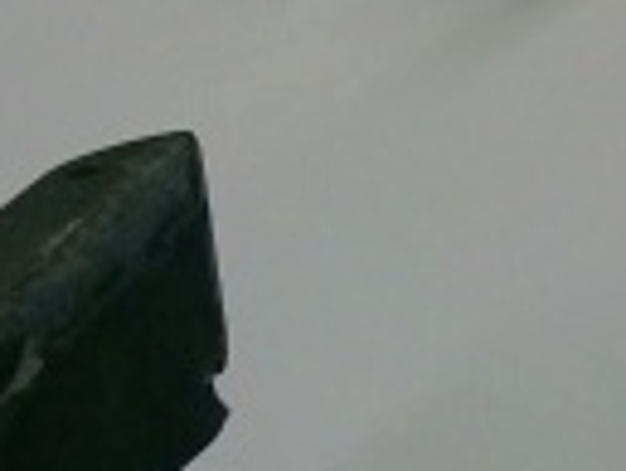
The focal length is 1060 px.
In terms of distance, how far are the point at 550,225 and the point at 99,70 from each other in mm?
146

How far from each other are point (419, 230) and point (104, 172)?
123mm

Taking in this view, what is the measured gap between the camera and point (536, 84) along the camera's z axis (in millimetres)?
238

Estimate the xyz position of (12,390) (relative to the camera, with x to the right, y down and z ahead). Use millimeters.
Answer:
(-19, 10, 77)

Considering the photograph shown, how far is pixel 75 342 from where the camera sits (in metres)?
0.08

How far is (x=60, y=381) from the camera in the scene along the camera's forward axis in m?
0.08

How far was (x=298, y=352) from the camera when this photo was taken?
0.20 meters

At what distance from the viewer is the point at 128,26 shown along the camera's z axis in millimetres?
315

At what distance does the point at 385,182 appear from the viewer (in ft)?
0.75

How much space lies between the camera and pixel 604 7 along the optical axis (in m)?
0.25

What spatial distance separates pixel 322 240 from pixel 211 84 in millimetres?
75

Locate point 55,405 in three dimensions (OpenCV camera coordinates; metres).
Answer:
(-0.017, 0.012, 0.081)

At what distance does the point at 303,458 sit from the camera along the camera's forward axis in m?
0.18

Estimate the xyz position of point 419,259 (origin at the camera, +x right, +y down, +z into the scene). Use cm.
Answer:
(2.1, 0.5, 20.8)

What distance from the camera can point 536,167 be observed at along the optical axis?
0.22 metres
